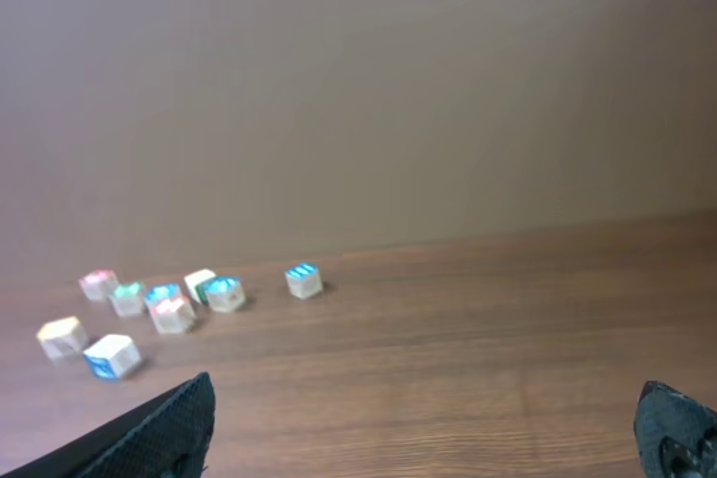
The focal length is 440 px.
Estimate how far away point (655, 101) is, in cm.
58.0
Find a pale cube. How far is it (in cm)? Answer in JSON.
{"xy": [112, 357], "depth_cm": 42.1}
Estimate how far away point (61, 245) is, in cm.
63.3
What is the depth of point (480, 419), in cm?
33.5
